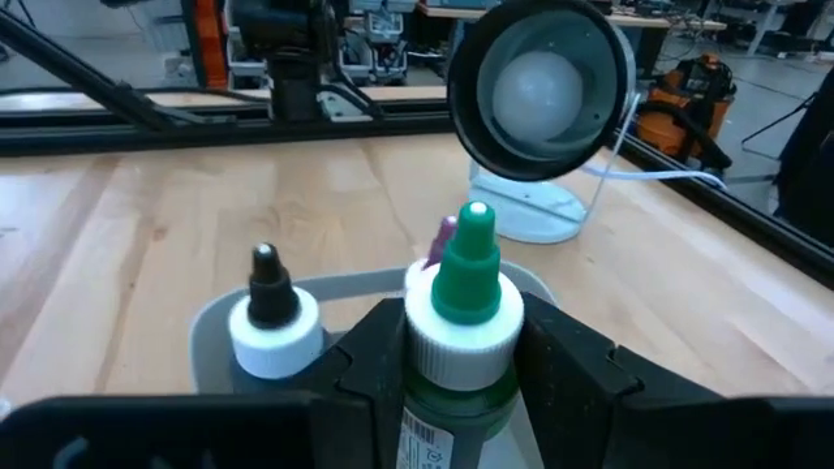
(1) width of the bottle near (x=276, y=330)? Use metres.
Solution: A gripper closing on the bottle near (x=276, y=330) needs an opening of about 0.026 meters.
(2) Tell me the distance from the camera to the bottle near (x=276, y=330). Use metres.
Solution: Seen from the camera, the bottle near (x=276, y=330) lies at a depth of 0.125 meters.
